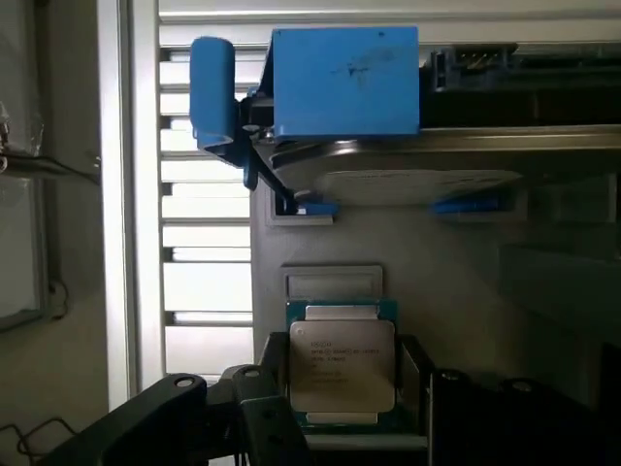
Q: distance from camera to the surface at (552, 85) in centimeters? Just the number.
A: 7
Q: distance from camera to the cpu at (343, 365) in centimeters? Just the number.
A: 14
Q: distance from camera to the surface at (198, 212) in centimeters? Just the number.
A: 23
